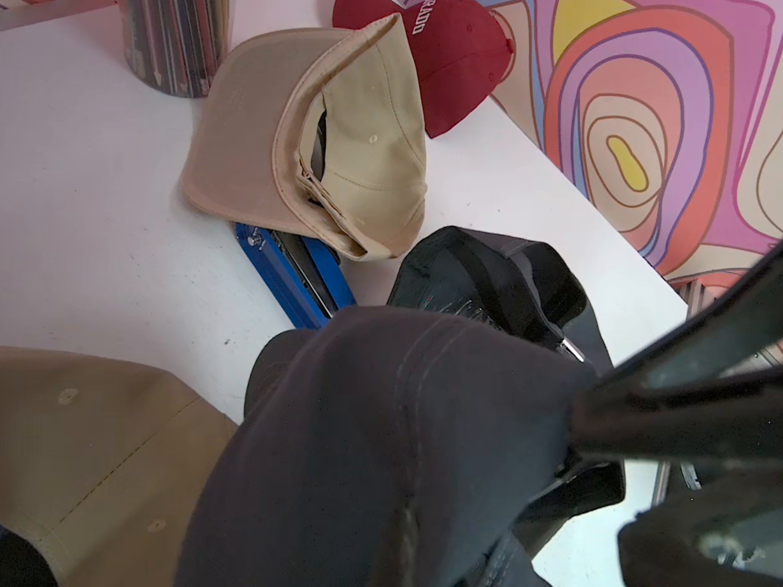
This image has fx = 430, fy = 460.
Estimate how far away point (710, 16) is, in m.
0.503
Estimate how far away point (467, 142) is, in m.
0.558
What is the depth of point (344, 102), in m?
0.384
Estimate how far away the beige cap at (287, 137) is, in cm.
39.8
